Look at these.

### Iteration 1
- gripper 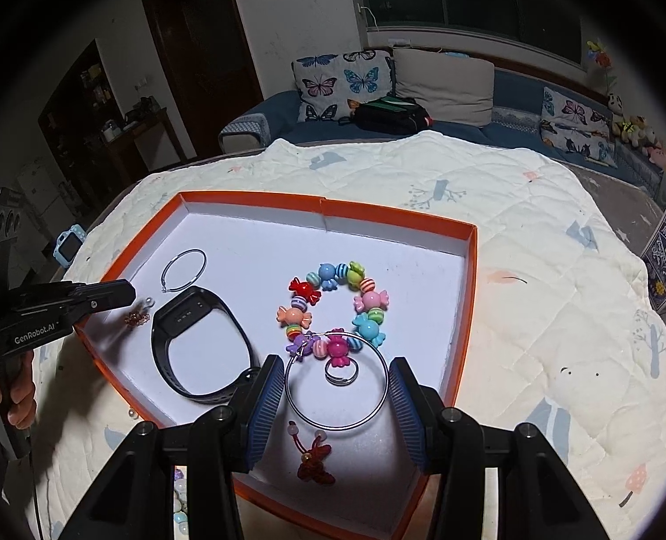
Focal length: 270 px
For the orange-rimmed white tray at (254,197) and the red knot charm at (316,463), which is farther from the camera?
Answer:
The orange-rimmed white tray is further away.
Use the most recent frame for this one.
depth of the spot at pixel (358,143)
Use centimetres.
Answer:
Roughly 35.7 centimeters.
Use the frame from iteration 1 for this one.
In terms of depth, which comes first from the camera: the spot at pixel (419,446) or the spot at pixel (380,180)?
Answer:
The spot at pixel (419,446), by the look of it.

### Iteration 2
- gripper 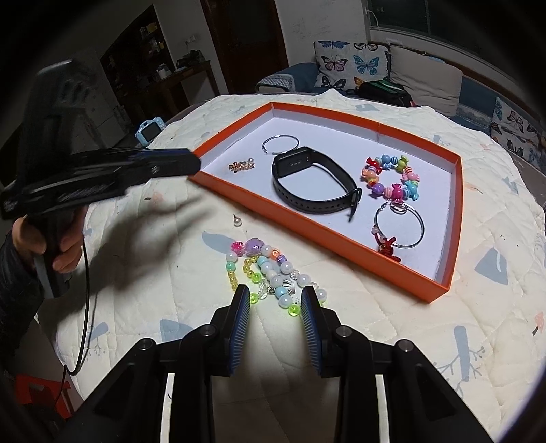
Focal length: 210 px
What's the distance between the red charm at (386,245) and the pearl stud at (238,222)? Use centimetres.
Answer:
About 13.4 centimeters, straight-line.
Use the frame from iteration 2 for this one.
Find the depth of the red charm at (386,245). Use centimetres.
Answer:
Around 14.9 centimeters.
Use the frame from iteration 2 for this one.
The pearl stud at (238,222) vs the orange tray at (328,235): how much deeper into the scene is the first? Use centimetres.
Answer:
About 5.2 centimeters further away.
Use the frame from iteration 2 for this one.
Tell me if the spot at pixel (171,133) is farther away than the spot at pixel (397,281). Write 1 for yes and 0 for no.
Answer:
1
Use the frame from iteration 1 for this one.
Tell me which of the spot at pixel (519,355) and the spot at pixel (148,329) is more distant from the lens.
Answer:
The more distant is the spot at pixel (148,329).
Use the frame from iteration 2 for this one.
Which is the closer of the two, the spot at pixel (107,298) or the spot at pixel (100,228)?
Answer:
I'd say the spot at pixel (107,298).
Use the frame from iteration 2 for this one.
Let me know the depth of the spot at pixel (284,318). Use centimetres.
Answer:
It's about 13.8 centimeters away.
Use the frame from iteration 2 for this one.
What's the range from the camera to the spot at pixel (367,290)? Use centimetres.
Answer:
Estimated at 14.0 centimeters.
